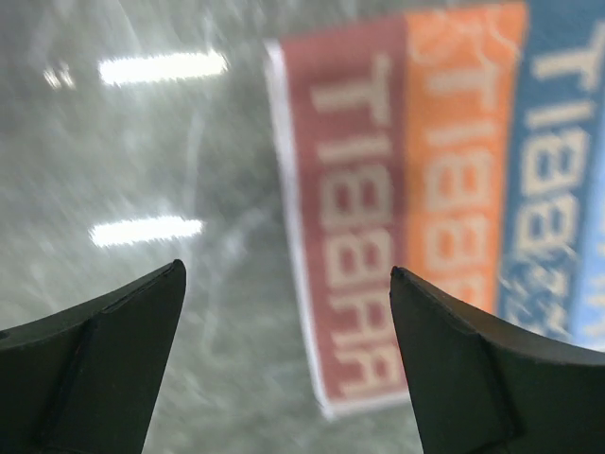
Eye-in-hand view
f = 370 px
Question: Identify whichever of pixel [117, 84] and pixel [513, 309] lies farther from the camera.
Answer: Pixel [513, 309]

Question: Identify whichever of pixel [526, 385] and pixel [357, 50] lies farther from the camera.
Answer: Pixel [357, 50]

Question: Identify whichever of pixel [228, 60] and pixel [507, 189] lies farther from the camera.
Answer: Pixel [507, 189]

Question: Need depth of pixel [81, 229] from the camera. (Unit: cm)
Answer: 20.3 cm

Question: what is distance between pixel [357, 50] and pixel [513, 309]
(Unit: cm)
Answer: 19.8 cm

